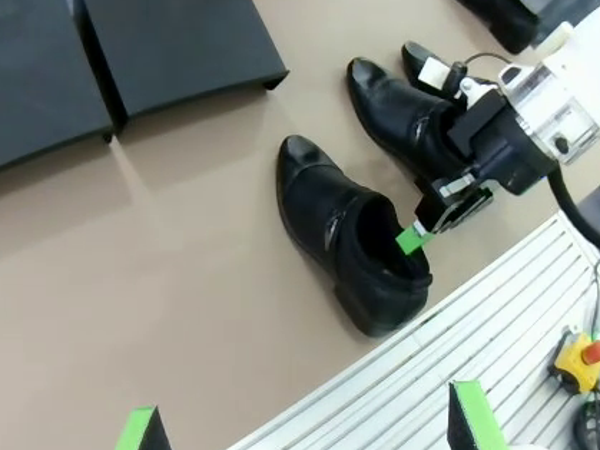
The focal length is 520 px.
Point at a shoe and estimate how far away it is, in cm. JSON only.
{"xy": [344, 222], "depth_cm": 53.0}
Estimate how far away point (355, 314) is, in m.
0.55
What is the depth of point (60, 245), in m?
0.50
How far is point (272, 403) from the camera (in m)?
0.52
